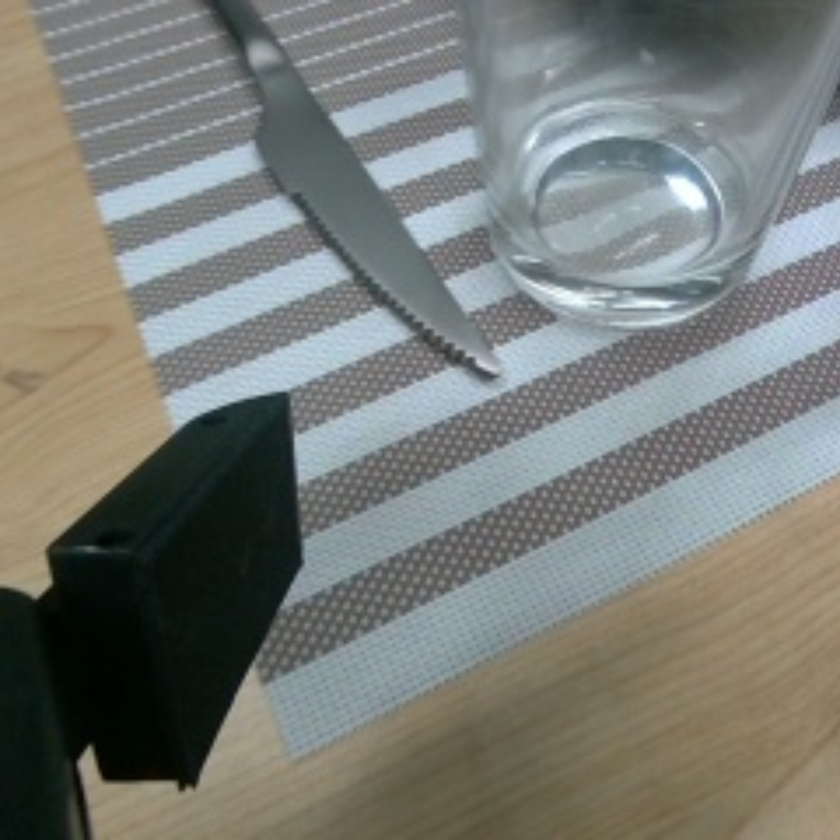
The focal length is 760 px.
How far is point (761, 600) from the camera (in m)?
0.142
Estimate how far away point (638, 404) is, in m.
0.162
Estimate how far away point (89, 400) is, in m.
0.167
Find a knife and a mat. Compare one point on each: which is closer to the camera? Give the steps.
Knife: at (348, 194), depth ≈ 18.9 cm
Mat: at (610, 439), depth ≈ 15.8 cm
Comparison: 15.8 < 18.9
Answer: mat
